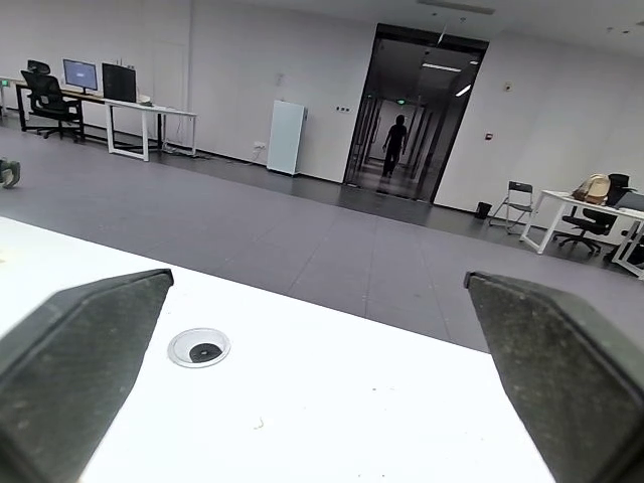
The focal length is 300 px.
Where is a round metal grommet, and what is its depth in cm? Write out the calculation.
Location: (197, 347)
Endpoints: (168, 348), (229, 348)
Size in the image = 229 − 168 = 61 px
True size ≈ 5.7 cm
Distance from the camera = focal length × true size / size in the image = 300 × 5.7 / 61 = 28.0 cm
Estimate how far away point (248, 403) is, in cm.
25.9
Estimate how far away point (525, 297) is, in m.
0.071
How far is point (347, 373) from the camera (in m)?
0.312
